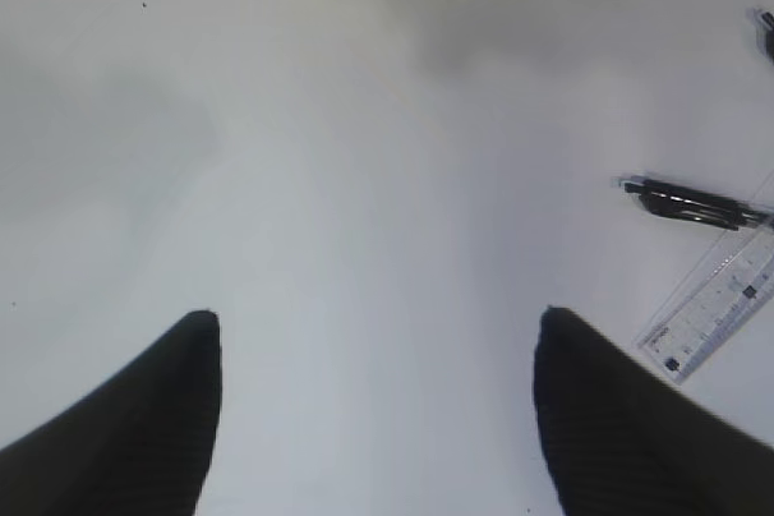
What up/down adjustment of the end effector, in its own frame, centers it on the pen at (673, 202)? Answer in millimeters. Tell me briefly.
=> Go 41mm down.
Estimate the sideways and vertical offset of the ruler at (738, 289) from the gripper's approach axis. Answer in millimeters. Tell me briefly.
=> Move the gripper 177mm to the right and 82mm down.
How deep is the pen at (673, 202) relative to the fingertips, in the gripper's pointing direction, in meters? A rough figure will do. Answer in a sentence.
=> Only counting the approach direction, the pen at (673, 202) is forward of the fingertip plane by 0.18m.
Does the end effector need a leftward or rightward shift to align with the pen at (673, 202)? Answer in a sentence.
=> Relative to the gripper, the pen at (673, 202) is on the right.
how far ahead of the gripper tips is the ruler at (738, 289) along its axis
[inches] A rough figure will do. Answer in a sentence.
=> The remaining forward travel before the fingers are even with the ruler at (738, 289) is 7in.
